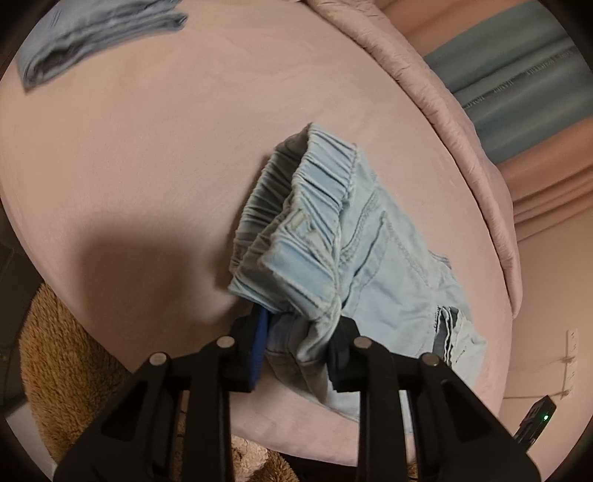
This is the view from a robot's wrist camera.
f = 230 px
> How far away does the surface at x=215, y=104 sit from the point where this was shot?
Maybe 15.8 cm.
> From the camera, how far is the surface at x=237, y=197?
It's about 14.7 cm away.
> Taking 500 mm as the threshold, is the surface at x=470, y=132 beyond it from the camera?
yes
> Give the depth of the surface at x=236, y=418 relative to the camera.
Its depth is about 10.3 cm.
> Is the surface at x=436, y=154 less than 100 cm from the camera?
yes
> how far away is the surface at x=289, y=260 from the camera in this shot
Estimated at 8.8 cm.
